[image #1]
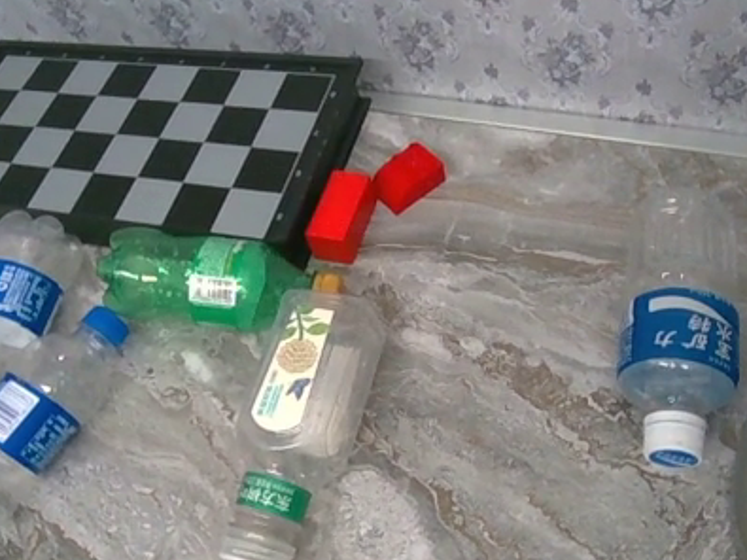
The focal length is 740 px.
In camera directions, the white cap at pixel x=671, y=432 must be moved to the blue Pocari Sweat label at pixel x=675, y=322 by 0.6 cm to the right, 5.7 cm up and 1.0 cm forward.
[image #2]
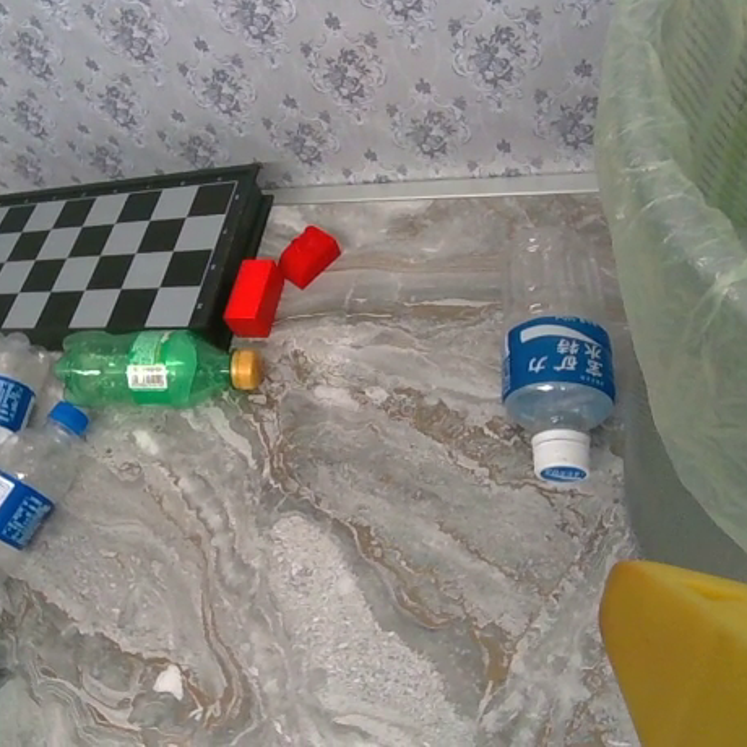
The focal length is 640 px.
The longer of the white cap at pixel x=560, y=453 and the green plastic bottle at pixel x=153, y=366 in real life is the green plastic bottle.
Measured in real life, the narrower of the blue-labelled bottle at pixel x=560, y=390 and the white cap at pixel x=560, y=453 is the white cap.
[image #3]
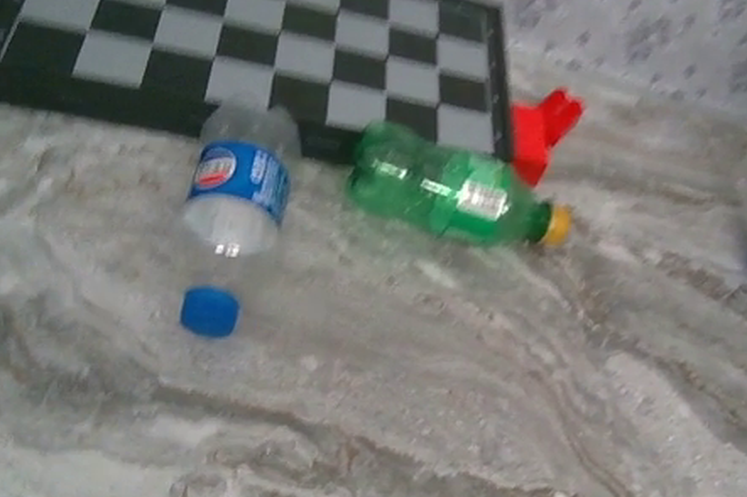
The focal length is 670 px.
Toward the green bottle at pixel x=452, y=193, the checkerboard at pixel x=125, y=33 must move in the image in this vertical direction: down.
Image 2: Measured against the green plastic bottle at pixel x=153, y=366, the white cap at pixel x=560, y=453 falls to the right in the image.
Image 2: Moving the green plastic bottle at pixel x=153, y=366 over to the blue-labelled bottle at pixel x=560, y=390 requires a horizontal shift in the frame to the right.
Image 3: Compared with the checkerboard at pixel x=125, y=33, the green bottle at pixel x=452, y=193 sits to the right in the photo.
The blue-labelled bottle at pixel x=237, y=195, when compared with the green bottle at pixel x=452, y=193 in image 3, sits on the left.
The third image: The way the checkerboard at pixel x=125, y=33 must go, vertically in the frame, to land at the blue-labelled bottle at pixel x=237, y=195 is down.
